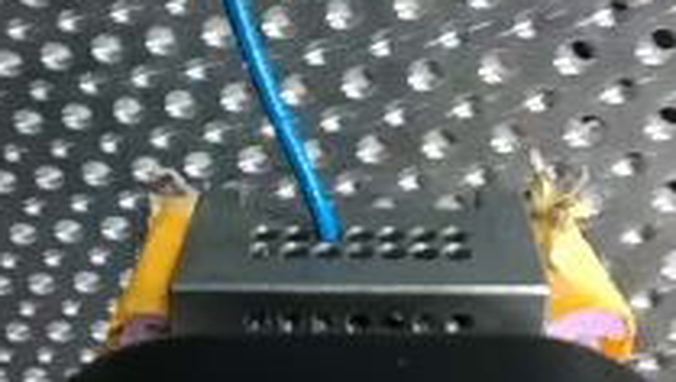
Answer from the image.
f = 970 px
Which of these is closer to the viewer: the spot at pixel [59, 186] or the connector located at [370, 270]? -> The connector located at [370, 270]
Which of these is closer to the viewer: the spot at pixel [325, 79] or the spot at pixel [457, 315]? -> The spot at pixel [457, 315]
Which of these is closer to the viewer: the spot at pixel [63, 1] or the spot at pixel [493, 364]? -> The spot at pixel [493, 364]
